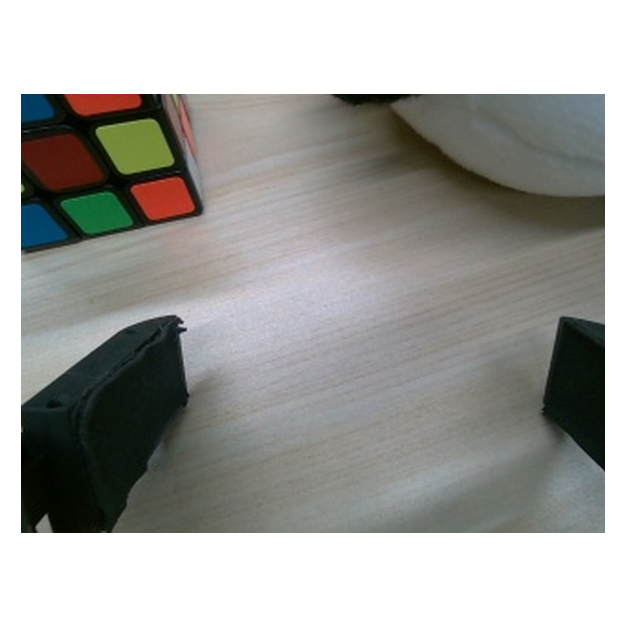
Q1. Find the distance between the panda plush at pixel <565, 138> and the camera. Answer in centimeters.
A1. The image puts the panda plush at pixel <565, 138> at a depth of 8.0 cm.

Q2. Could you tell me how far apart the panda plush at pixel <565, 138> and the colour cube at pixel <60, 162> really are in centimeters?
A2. The colour cube at pixel <60, 162> lies at a distance from the panda plush at pixel <565, 138> of about 11.8 cm.

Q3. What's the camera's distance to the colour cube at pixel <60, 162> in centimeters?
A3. The distance between the lens and the colour cube at pixel <60, 162> is 10.1 cm.

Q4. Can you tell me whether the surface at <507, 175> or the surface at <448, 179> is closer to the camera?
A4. Between the surface at <507, 175> and the surface at <448, 179>, the one that comes first in depth is the surface at <507, 175>.

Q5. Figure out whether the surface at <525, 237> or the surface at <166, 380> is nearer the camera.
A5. Of the surface at <166, 380> and the surface at <525, 237>, nearest the camera position is the surface at <166, 380>.

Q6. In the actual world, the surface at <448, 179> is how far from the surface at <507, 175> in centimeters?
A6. The estimated distance from the surface at <507, 175> to the surface at <448, 179> is 3.3 cm.

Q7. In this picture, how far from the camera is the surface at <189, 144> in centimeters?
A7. The z-distance from the camera to the surface at <189, 144> is 12.6 cm.

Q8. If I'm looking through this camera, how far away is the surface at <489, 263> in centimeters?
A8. The camera sees the surface at <489, 263> at a depth of 11.4 cm.

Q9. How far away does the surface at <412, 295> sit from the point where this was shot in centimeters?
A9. Measured from the camera, the surface at <412, 295> is 11.1 cm away.

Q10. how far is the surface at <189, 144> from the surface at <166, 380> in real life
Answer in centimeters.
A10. The estimated distance from the surface at <189, 144> to the surface at <166, 380> is 8.1 cm.

